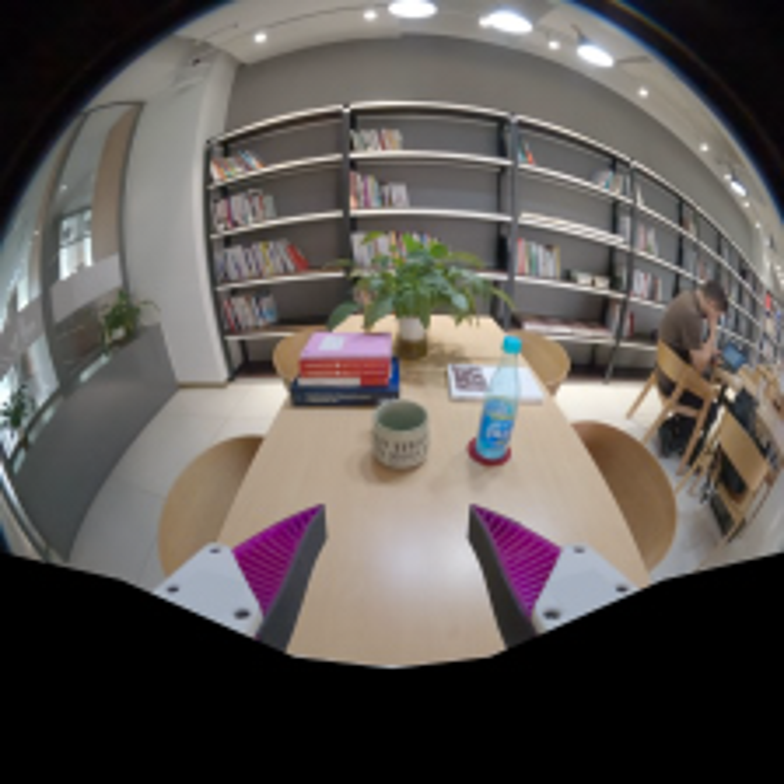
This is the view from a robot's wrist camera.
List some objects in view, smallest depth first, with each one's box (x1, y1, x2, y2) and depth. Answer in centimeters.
- blue plastic bottle: [476, 336, 522, 462], 49.2 cm
- wooden chair: [158, 438, 262, 574], 53.9 cm
- ceramic cup: [374, 399, 430, 469], 58.2 cm
- red book: [298, 360, 392, 378], 67.7 cm
- dark blue book: [290, 357, 399, 406], 69.1 cm
- green potted plant: [329, 234, 514, 357], 74.0 cm
- white magazine: [448, 364, 546, 406], 74.2 cm
- wooden chair: [273, 326, 326, 388], 106.9 cm
- wooden chair: [514, 329, 570, 396], 111.0 cm
- red book: [287, 245, 308, 270], 199.6 cm

